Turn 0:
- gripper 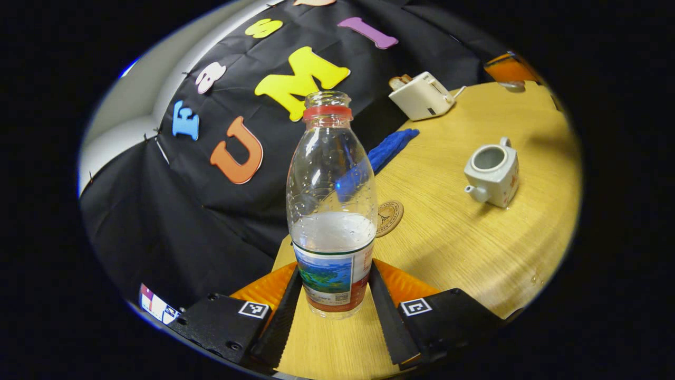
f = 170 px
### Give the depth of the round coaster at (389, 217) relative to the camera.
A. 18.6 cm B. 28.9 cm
B

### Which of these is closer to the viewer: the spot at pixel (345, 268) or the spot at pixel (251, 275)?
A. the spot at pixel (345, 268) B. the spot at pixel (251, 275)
A

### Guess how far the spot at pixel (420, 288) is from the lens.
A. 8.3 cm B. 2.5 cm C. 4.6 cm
A

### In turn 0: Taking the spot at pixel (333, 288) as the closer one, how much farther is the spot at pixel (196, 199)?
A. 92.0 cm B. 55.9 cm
B

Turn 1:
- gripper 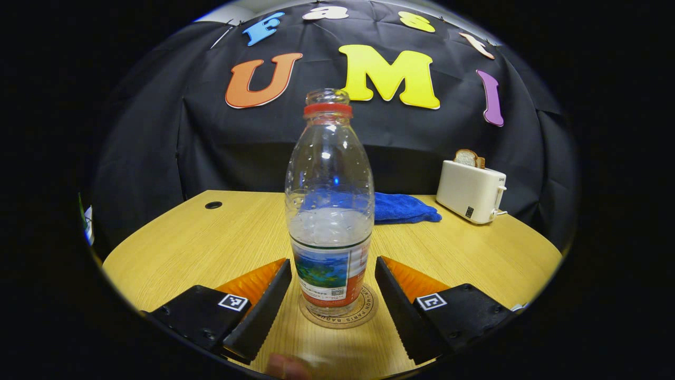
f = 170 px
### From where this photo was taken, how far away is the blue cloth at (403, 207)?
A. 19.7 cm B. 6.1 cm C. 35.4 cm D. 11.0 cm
C

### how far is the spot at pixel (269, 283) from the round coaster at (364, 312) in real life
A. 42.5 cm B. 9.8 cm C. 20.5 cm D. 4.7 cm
B

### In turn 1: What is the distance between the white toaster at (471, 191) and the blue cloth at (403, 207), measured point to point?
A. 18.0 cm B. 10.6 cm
A

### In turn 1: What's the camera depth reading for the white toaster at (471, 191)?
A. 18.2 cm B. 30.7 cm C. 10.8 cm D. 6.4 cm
B

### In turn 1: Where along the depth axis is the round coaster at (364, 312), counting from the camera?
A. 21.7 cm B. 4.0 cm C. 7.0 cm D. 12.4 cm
D

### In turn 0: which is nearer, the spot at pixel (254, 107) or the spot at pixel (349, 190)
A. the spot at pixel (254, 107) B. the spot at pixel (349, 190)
B

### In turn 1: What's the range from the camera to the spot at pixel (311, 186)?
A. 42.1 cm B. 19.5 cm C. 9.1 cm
C

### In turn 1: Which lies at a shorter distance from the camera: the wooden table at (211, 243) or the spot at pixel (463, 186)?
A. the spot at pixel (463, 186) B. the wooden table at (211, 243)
B

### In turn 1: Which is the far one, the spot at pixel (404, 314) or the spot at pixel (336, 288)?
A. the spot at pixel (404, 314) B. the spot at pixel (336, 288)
B

